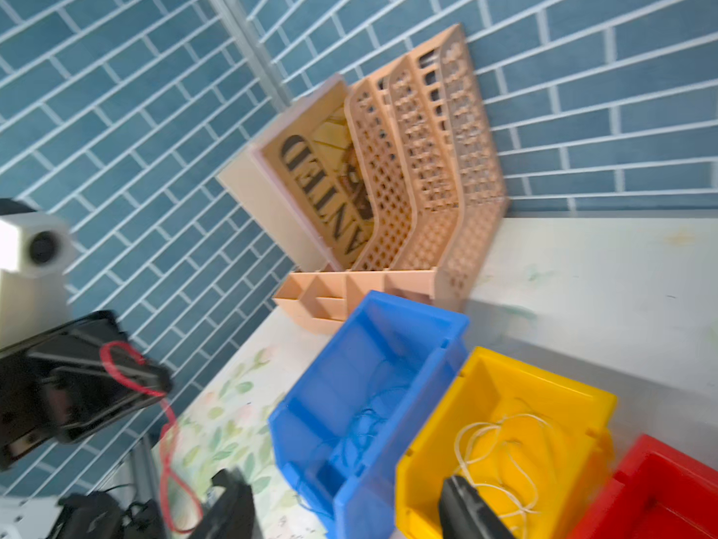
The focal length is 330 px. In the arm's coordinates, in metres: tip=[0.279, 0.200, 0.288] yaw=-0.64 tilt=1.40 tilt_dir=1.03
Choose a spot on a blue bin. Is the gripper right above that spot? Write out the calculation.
Blue bin: pixel (347, 421)
Spot straight below the gripper: below the picture
Gap right in the picture ≈ -0.141 m
Gap up in the picture ≈ 0.224 m
Picture right, in the arm's axes = (cos(yaw), sin(yaw)) = (cos(-0.64), sin(-0.64)) = (0.802, -0.597)
Picture up, in the arm's axes = (-sin(yaw), cos(yaw)) = (0.597, 0.802)
Move = gap right × picture right + gap up × picture up = -0.141 × (0.802, -0.597) + 0.224 × (0.597, 0.802) = (0.021, 0.264) m
Goal = tip + move = (0.279, 0.200) + (0.021, 0.264) = (0.300, 0.464) m
Length of the move = √(0.021² + 0.264²) = 0.265 m
Lined up (within 0.02 m)? 0.265 ≥ 0.02, so no
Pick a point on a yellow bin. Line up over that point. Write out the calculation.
Yellow bin: pixel (557, 441)
Spot straight below the gripper: below the picture
Gap right in the picture ≈ 0.083 m
Gap up in the picture ≈ 0.136 m
Picture right, in the arm's axes = (cos(yaw), sin(yaw)) = (cos(-0.64), sin(-0.64)) = (0.802, -0.597)
Picture up, in the arm's axes = (-sin(yaw), cos(yaw)) = (0.597, 0.802)
Move = gap right × picture right + gap up × picture up = 0.083 × (0.802, -0.597) + 0.136 × (0.597, 0.802) = (0.148, 0.060) m
Goal = tip + move = (0.279, 0.200) + (0.148, 0.060) = (0.427, 0.260) m
Length of the move = √(0.148² + 0.060²) = 0.160 m
Lined up to begin with (within 0.02 m)? 0.160 ≥ 0.02, so no
